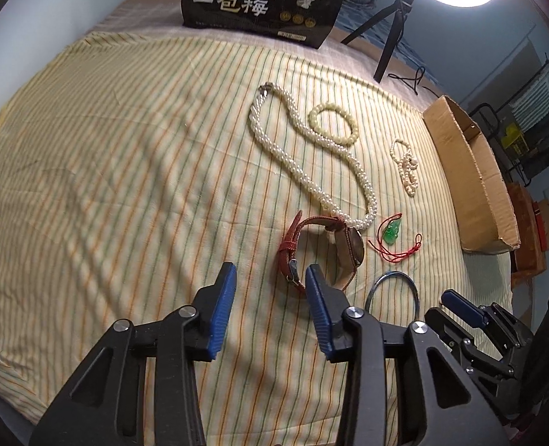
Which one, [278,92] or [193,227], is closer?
[193,227]

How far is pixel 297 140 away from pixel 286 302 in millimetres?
136

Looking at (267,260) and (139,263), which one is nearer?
(139,263)

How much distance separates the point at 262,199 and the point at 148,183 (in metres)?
0.085

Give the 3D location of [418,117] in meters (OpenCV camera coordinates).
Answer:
(0.251, -0.177, 0.299)

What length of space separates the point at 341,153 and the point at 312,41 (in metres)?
0.235

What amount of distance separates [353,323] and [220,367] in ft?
0.315

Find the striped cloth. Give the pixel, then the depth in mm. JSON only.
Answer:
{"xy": [121, 164], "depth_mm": 137}

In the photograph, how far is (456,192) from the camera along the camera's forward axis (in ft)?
0.774

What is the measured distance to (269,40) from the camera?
9.91 inches

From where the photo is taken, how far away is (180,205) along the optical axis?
0.470 feet

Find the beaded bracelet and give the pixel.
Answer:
(312, 118)

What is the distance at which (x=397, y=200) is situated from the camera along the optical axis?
20.5 cm

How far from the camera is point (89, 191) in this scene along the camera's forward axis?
0.404ft

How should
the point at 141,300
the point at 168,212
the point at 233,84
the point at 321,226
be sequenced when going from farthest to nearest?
the point at 233,84 > the point at 321,226 > the point at 168,212 > the point at 141,300

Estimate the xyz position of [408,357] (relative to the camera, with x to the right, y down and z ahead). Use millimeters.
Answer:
(48, 49, 60)

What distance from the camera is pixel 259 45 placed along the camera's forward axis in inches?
9.37

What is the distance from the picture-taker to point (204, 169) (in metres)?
0.156

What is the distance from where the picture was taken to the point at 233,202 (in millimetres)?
156
